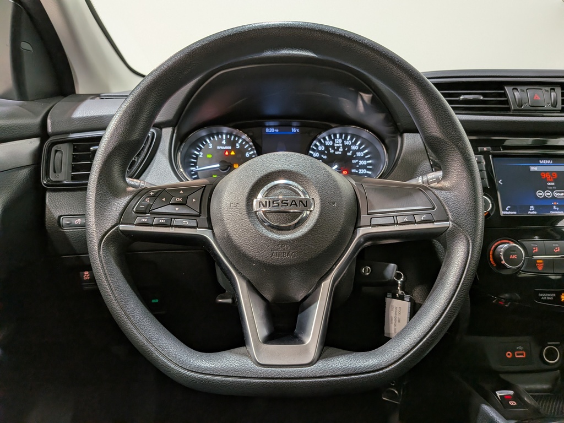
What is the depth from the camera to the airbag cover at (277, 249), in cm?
38.4
